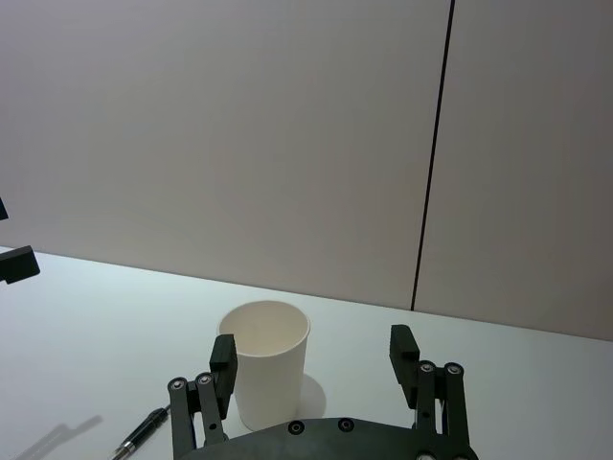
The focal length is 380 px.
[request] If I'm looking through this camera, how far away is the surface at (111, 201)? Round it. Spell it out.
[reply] Sixty-five centimetres
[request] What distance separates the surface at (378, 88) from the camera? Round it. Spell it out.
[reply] Forty-six centimetres
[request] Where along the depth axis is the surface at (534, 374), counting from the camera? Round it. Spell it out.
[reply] Forty-five centimetres
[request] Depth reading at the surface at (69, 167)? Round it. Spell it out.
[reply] Sixty-four centimetres
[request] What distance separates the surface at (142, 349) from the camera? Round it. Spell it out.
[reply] Fifty centimetres
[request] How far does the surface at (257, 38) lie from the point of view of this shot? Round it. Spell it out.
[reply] Forty-seven centimetres
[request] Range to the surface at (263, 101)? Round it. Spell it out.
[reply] Fifty centimetres
